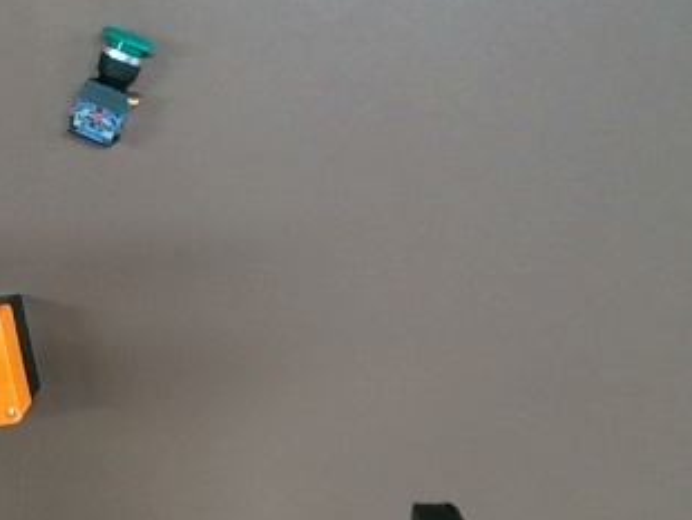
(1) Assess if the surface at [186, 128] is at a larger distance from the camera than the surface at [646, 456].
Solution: no
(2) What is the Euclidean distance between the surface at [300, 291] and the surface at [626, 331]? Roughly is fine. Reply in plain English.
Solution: It's about 246 mm.
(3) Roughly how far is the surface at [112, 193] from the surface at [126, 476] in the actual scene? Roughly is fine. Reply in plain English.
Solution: ~222 mm
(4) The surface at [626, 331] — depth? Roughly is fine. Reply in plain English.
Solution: Roughly 688 mm.
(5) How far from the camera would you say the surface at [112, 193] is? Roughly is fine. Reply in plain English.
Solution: Roughly 616 mm from the viewpoint.
